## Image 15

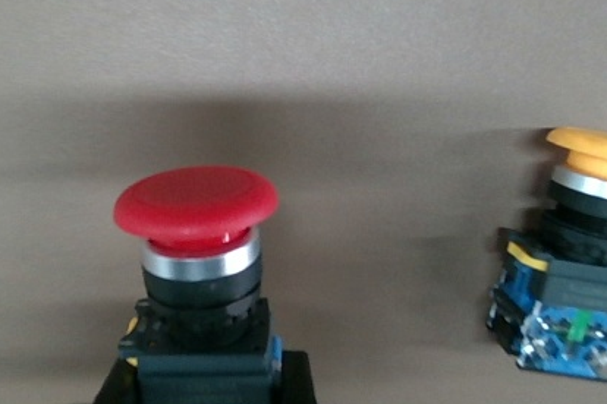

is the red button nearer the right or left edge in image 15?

left

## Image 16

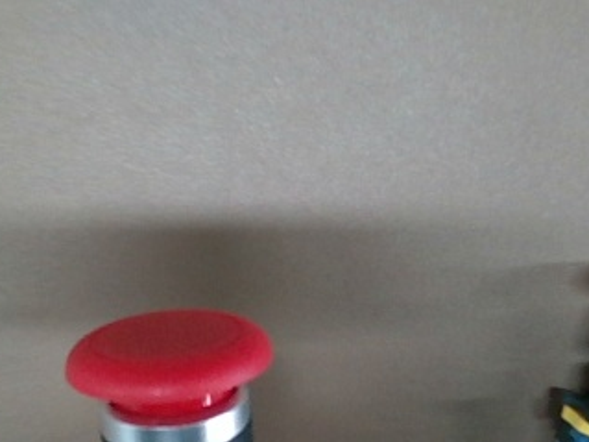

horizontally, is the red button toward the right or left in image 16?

left

